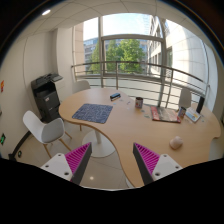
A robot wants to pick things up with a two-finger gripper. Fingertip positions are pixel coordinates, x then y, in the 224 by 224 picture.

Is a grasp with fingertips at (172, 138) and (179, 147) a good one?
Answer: Yes

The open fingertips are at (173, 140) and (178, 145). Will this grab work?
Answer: No

